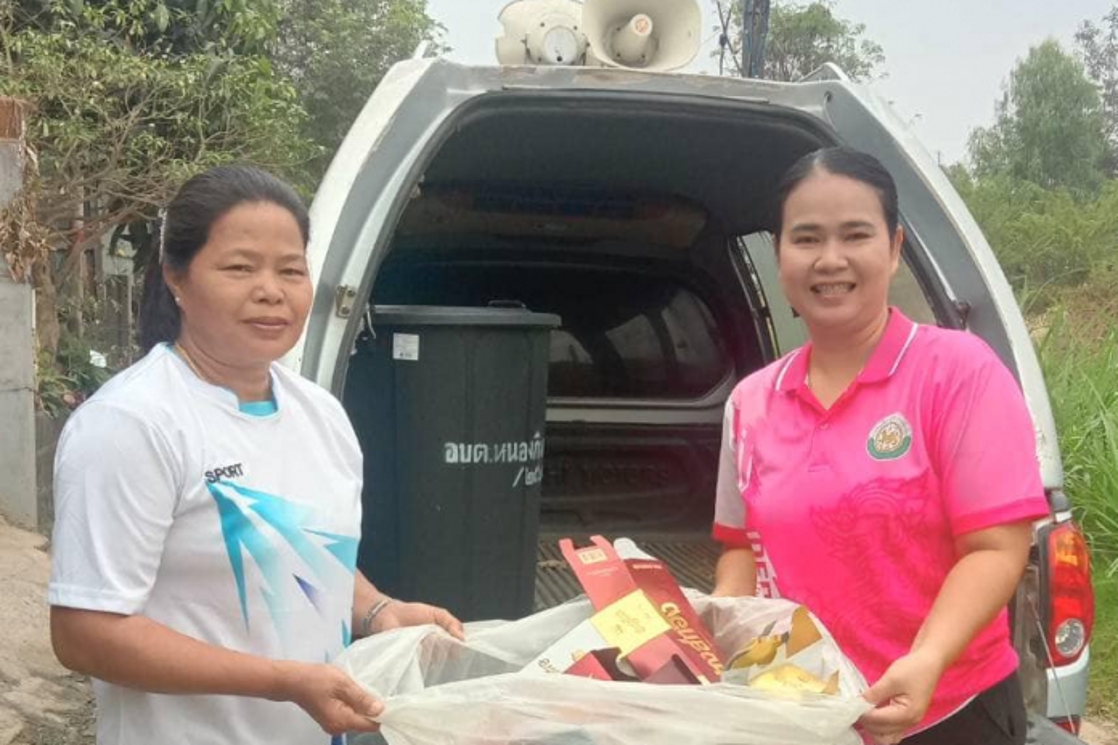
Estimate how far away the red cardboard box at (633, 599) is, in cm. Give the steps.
Edge pixels: (573, 665), (724, 666)
Real span ≈ 20.1 cm
Apparent span = √((724 - 573)² + (666 - 665)²) = 151 px
Focal length ≈ 1390 px
Distance = focal length × real span / apparent span = 1390 × 20.1 / 151 = 185.0 cm
